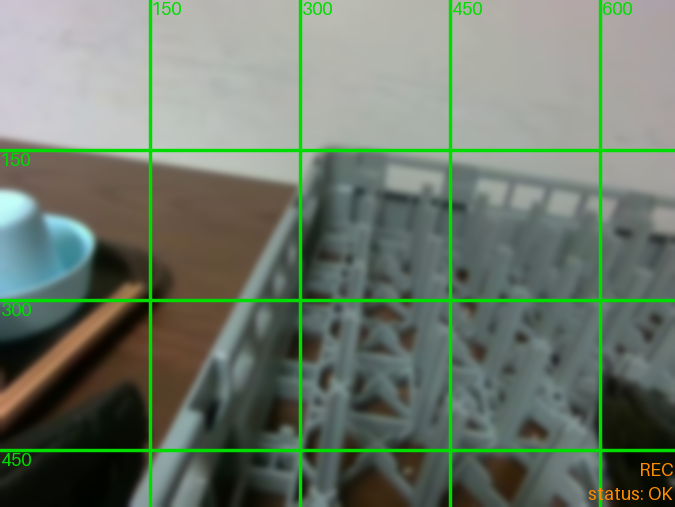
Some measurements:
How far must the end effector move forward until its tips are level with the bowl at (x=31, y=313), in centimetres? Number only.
18.7
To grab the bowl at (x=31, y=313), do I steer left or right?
left
